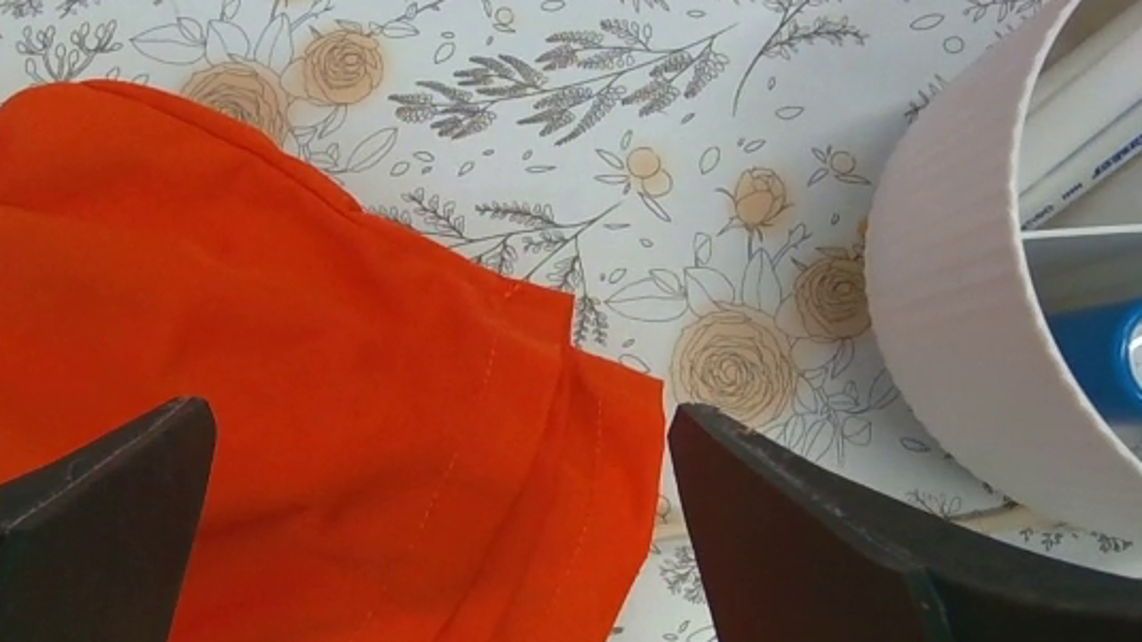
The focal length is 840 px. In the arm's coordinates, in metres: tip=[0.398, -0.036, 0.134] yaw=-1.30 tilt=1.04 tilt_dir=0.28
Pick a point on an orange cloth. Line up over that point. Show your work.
Orange cloth: pixel (26, 274)
Going straight down, the gripper lands at: (449, 432)
Error right in the image ≈ -0.112 m
Error up in the image ≈ 0.041 m
Image right, in the arm's axes = (cos(yaw), sin(yaw)) = (cos(-1.30), sin(-1.30)) = (0.267, -0.964)
Image up, in the arm's axes = (-sin(yaw), cos(yaw)) = (0.964, 0.267)
Move = error right * image right + error up * image up = -0.112 * (0.267, -0.964) + 0.041 * (0.964, 0.267) = (0.010, 0.119) m
Goal = tip + move = (0.398, -0.036) + (0.010, 0.119) = (0.408, 0.083) m
Distance to move = sqrt(0.010^2 + 0.119^2) = 0.119 m
Already lined up (within 0.02 m)? 0.119 >= 0.02, so no
